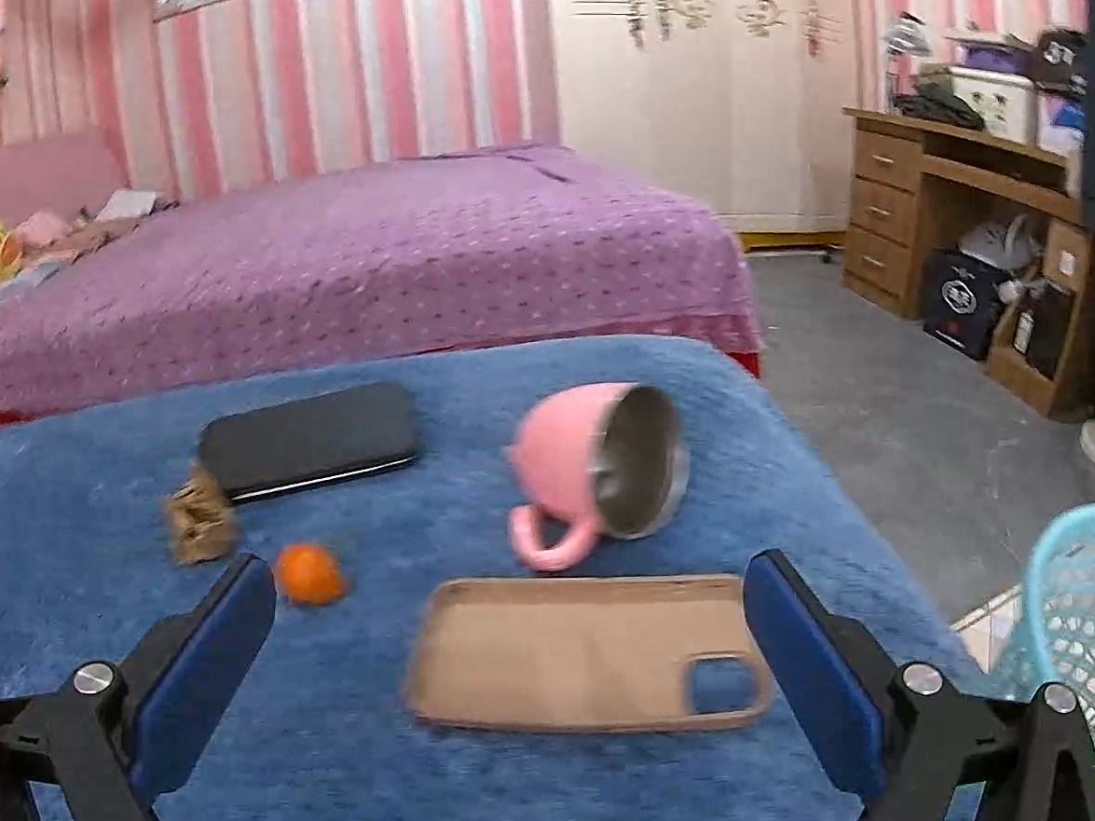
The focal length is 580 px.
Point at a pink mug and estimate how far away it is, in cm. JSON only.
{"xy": [576, 458], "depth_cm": 26.1}
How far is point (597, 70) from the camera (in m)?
2.026
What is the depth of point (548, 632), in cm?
23.7
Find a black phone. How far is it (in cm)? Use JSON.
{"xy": [348, 433], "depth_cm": 36.3}
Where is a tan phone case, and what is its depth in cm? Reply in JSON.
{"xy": [503, 652], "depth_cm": 23.1}
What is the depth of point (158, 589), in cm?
26.9
